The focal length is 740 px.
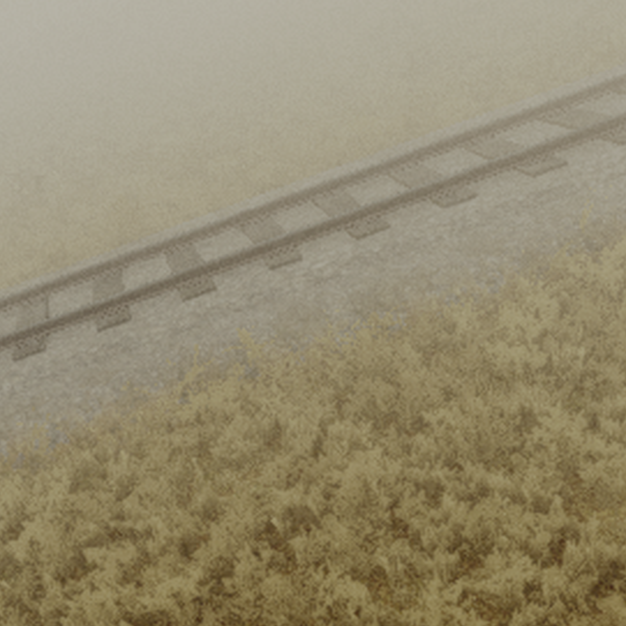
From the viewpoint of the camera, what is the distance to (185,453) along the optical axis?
804 centimetres

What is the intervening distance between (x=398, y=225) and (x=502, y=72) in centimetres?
845

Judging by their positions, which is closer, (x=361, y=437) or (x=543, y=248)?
(x=361, y=437)

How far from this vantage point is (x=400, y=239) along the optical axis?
33.8ft

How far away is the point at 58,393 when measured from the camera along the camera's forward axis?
8.87 meters

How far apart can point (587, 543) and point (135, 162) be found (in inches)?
627

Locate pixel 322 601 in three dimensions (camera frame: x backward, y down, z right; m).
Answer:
(-5.81, 2.36, 0.08)

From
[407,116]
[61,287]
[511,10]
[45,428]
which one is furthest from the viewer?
[511,10]

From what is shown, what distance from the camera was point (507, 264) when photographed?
950 centimetres

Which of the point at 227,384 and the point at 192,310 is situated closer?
the point at 227,384

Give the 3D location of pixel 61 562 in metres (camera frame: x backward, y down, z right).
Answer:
(-6.43, 2.34, -2.38)

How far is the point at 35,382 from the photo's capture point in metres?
9.26

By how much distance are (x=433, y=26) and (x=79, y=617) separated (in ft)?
69.6

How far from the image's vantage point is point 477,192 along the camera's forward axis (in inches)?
424

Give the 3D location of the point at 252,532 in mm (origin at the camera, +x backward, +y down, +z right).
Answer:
(-6336, 1949, -536)

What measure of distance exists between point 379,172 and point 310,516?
7.06 meters

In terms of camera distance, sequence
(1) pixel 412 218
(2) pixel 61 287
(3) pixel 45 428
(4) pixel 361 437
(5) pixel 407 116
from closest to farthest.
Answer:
(4) pixel 361 437
(3) pixel 45 428
(1) pixel 412 218
(2) pixel 61 287
(5) pixel 407 116

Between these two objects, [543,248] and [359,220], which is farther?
[359,220]

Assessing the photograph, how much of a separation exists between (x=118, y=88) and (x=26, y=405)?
23.7m

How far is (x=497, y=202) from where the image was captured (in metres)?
10.6

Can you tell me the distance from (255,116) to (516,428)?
46.3 ft

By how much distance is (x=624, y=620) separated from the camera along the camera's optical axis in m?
4.51

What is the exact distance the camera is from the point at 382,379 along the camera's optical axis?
825 centimetres
